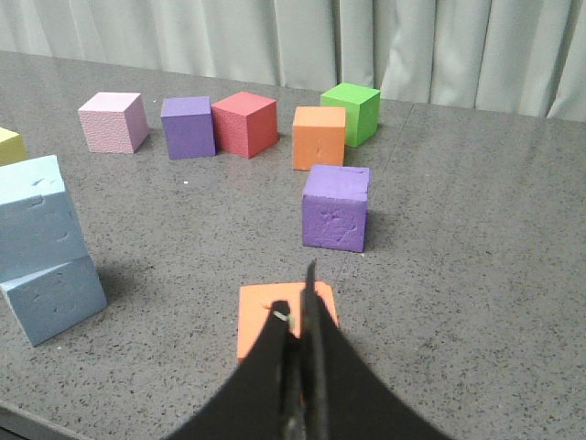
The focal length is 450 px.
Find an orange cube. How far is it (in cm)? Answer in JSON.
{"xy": [318, 126], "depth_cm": 52.4}
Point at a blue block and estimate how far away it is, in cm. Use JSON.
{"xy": [49, 300], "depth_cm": 33.9}
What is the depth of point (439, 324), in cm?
35.7
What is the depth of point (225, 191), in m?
0.523
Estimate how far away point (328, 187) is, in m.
0.415
